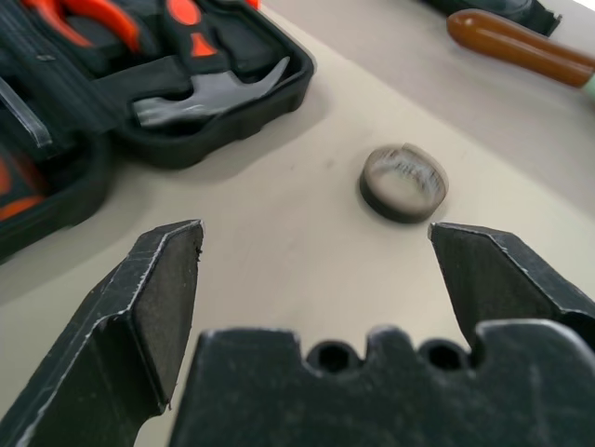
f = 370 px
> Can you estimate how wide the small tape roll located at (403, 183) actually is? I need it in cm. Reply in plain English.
The estimated width of the small tape roll located at (403, 183) is 5.1 centimetres.
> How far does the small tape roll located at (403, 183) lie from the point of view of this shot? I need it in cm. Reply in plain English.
The small tape roll located at (403, 183) appears at a camera distance of 22.2 centimetres.
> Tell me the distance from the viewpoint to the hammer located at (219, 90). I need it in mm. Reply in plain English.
Looking through the camera, the hammer located at (219, 90) is about 223 millimetres away.
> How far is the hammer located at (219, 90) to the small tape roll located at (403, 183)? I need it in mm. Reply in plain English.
The Euclidean distance from the hammer located at (219, 90) to the small tape roll located at (403, 183) measures 124 millimetres.
